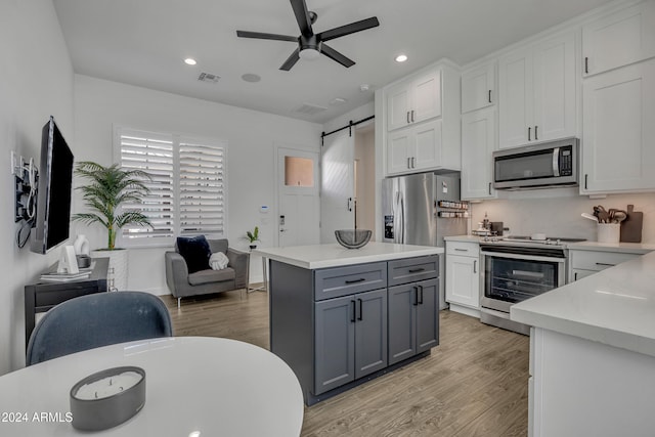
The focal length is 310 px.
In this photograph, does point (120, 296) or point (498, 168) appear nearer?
point (120, 296)

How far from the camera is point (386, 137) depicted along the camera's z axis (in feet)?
14.3

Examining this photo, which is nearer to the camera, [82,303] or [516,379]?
[82,303]

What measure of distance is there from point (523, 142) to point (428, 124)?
1057 mm

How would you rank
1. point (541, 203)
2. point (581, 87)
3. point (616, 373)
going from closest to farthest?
point (616, 373)
point (581, 87)
point (541, 203)

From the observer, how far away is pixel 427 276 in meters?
2.48

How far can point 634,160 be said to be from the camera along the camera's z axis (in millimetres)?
2611

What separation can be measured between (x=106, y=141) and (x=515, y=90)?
5080mm

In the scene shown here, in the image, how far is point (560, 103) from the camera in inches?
119

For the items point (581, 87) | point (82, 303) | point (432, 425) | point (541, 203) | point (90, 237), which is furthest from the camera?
point (90, 237)

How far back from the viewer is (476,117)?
369 cm

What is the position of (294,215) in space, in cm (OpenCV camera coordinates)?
(-62, -6, 580)

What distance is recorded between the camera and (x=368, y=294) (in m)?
2.11

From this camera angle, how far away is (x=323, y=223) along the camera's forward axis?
6.01 meters

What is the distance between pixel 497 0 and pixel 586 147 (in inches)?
60.9

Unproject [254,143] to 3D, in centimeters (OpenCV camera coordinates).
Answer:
(-127, -129, 536)

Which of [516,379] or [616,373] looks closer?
[616,373]

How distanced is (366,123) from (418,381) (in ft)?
13.0

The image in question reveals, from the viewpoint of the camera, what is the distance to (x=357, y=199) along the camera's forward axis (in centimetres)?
661

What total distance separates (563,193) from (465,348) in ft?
6.37

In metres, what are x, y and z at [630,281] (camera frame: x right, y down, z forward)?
(1.11, 0.23, 1.13)

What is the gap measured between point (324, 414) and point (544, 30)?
394 cm

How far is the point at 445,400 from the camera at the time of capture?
78.2 inches
